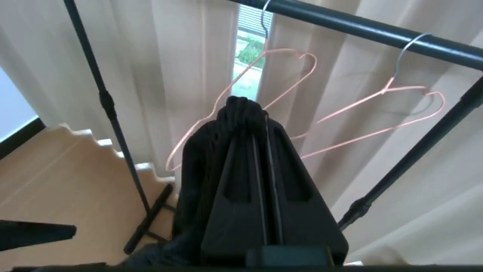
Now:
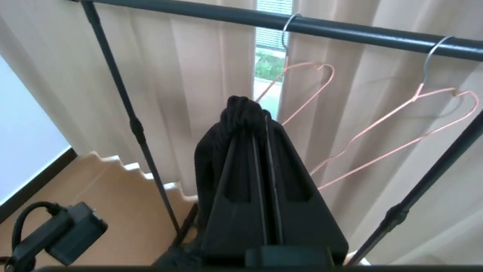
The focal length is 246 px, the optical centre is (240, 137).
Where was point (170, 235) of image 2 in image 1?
[140, 215]
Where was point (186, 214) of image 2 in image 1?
[158, 195]
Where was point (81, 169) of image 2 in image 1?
[48, 142]
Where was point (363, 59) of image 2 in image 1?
[343, 49]
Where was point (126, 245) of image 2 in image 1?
[93, 222]
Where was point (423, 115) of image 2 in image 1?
[395, 112]
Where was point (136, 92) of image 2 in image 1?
[111, 64]
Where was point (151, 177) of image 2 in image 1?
[122, 156]
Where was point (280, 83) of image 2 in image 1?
[259, 68]
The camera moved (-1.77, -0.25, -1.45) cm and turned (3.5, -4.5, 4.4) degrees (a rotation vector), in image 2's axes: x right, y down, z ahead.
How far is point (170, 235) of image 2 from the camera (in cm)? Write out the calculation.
Match in image 1: (140, 215)
Lens distortion: small
Corrected for the turn = (140, 215) rotated by (-3.5, 4.5, -4.4) degrees = (167, 236)
Parallax in x = 167 − 170 = -3 px, too small to triangulate
Estimated depth ≈ 136.3 cm
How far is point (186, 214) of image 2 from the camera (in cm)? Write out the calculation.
Match in image 1: (158, 195)
Lens distortion: small
Corrected for the turn = (158, 195) rotated by (-3.5, 4.5, -4.4) degrees = (183, 215)
Parallax in x = 183 − 186 = -3 px, too small to triangulate
Estimated depth ≈ 143.8 cm
